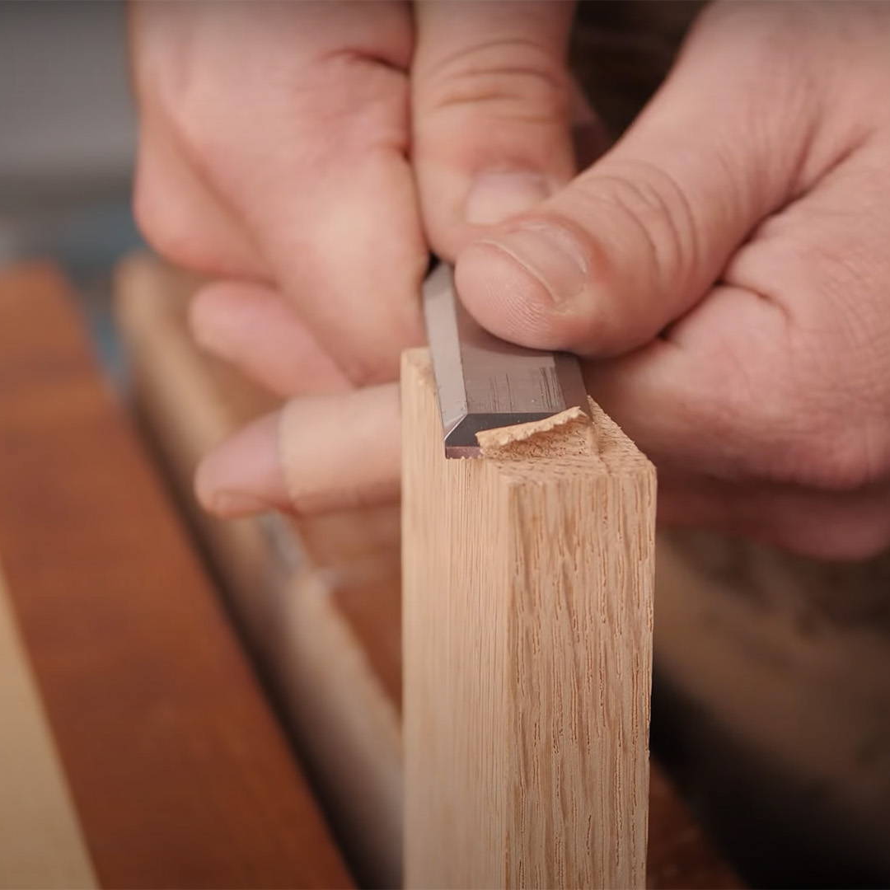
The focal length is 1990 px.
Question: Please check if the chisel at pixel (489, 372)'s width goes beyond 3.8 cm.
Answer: No

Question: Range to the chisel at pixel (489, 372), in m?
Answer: The depth is 0.262 m.

